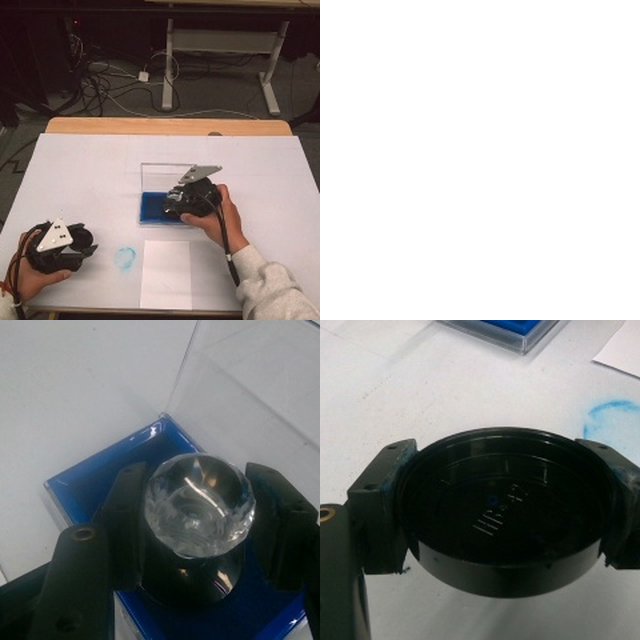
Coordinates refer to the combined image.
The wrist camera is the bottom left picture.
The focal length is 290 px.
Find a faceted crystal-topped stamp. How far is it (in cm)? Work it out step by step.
Location: (199, 503)
Opposite edges: (200, 455), (200, 558)
Size in the image = 558 - 455 = 103 px
Real size ~ 3.3 cm
Depth = focal length * real size / size in the image = 290 * 3.3 / 103 = 9.3 cm
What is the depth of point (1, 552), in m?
0.156
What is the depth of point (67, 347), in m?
0.247
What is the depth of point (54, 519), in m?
0.166
